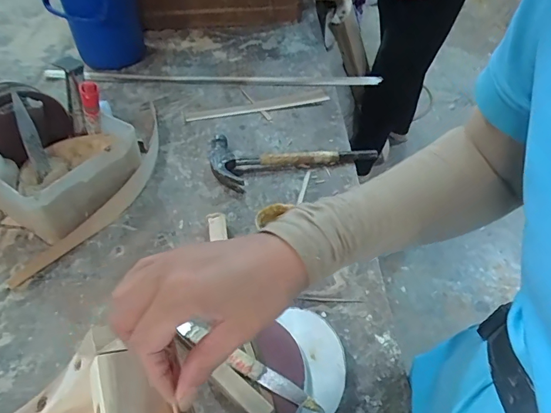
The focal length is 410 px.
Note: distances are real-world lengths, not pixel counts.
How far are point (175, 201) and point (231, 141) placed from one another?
0.135m

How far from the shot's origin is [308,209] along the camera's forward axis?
282 mm

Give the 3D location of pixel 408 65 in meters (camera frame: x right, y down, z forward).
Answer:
(0.447, -0.475, 1.374)

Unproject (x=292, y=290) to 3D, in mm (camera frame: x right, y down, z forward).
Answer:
(10, 51, 248)

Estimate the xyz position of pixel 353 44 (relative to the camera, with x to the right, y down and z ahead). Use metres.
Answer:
(0.283, -0.584, 1.474)

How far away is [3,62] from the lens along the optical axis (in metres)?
0.783

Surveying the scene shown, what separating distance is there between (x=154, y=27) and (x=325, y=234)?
0.785m

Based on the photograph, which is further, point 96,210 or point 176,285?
point 96,210

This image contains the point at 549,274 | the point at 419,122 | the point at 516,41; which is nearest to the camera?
the point at 549,274

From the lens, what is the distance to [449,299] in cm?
137.1

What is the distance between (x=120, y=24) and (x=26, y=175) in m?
0.396

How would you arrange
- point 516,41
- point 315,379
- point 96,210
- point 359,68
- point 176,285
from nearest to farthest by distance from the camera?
1. point 176,285
2. point 516,41
3. point 315,379
4. point 96,210
5. point 359,68

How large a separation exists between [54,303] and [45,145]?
0.205 m

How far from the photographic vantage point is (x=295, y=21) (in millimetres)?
895

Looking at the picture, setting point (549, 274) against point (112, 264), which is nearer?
point (549, 274)

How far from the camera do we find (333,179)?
0.575 metres

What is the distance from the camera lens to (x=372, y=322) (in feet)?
1.414

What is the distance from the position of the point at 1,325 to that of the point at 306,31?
738mm

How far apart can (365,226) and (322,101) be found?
1.492 ft

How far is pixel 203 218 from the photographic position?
51.3cm

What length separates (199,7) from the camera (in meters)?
0.843

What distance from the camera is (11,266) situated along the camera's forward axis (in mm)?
471

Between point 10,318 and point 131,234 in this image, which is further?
point 131,234
